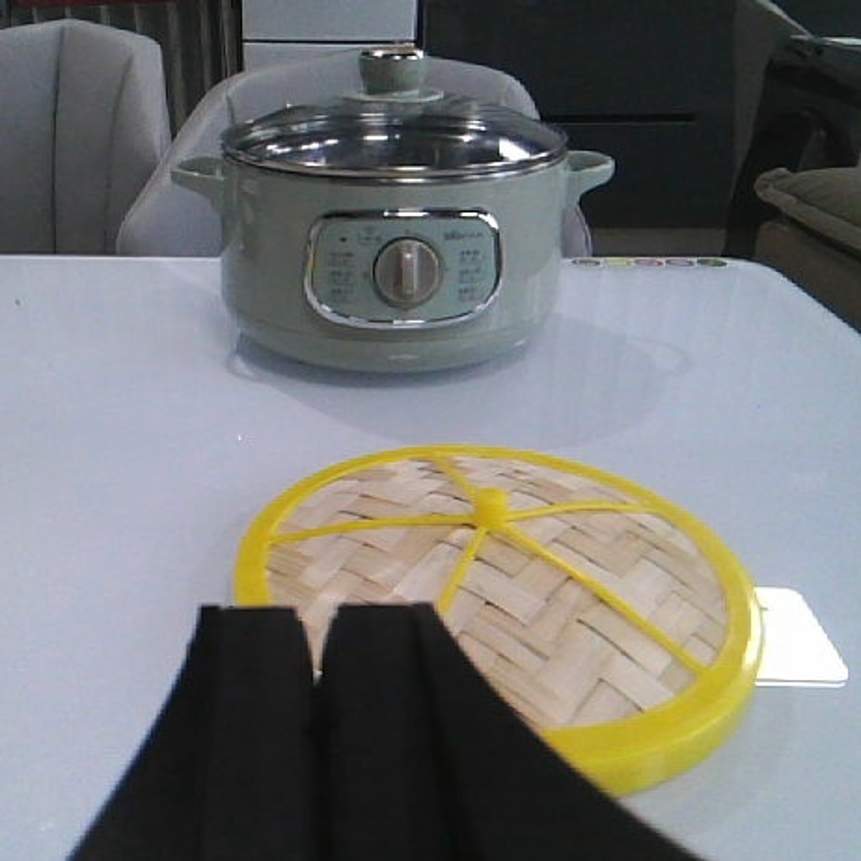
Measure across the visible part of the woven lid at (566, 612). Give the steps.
Physical size ~ 21.7 cm
Endpoints: (289, 490), (747, 692)
Apparent size = sqrt((747 - 289)**2 + (692 - 490)**2) = 501 px
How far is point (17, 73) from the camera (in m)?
1.50
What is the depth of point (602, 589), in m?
0.36
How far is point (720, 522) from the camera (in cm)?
46.7
